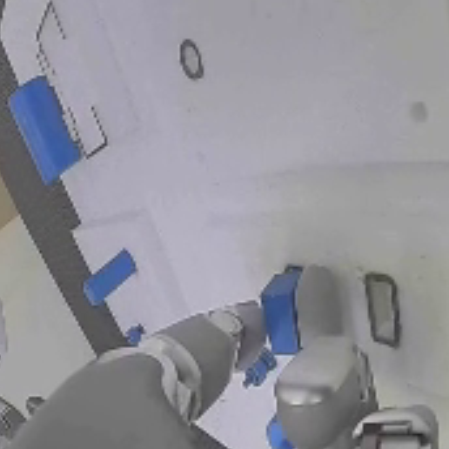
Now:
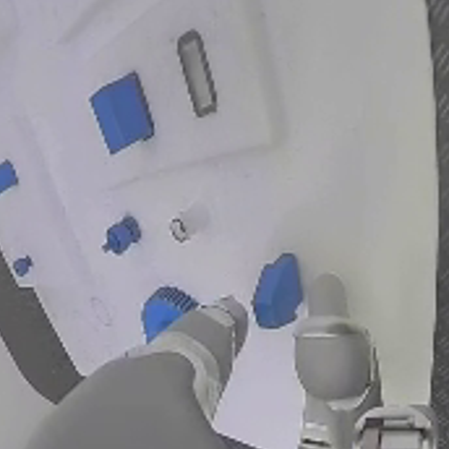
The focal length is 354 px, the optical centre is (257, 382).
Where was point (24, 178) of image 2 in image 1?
[145, 270]
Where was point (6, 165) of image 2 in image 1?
[124, 255]
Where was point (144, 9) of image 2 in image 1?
[324, 207]
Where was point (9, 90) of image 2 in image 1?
[125, 180]
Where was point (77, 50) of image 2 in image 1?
[224, 196]
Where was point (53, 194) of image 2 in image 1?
[178, 296]
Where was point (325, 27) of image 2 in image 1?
out of view
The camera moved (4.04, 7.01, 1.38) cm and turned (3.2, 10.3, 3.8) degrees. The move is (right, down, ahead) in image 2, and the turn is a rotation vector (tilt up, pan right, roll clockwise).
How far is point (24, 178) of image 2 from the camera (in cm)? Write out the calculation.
In image 1: (145, 270)
Lens distortion: too large to triangulate
Estimated depth ≈ 19.4 cm
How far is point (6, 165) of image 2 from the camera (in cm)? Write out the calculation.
In image 1: (124, 255)
Lens distortion: too large to triangulate
Estimated depth ≈ 18.8 cm
